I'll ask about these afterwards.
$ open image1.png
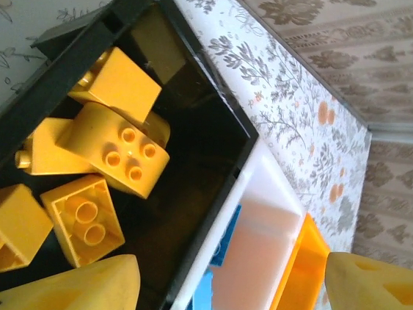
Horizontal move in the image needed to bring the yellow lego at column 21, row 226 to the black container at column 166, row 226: right.
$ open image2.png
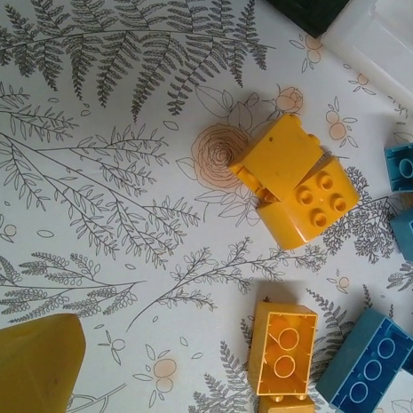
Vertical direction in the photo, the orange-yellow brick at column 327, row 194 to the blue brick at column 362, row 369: down.
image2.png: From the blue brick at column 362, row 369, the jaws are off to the left as seen in the photo.
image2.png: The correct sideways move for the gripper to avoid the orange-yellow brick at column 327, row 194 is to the left.
